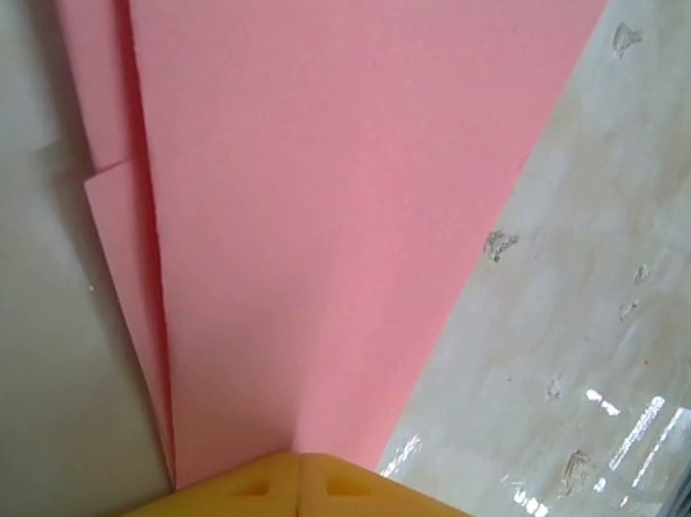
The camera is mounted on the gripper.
In the camera's picture, would you move the gripper up or down to point at the pink paper near (361, 23)?
Up, in its own frame.

Could you tell me how far to the left or right the pink paper near (361, 23) is from the fingers, in meters?
Best guess: 0.008 m right.

Work out how far the pink paper near (361, 23) is from the camera's viewpoint. In meters, please.
I'd say 0.077 m.

